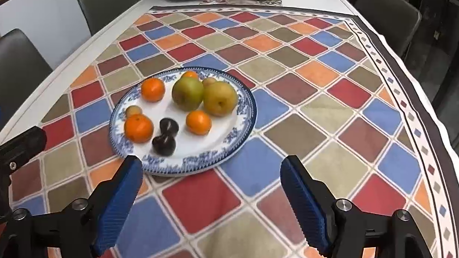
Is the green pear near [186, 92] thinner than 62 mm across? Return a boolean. true
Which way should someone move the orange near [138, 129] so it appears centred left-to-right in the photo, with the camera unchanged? right
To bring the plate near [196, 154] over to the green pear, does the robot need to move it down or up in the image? up
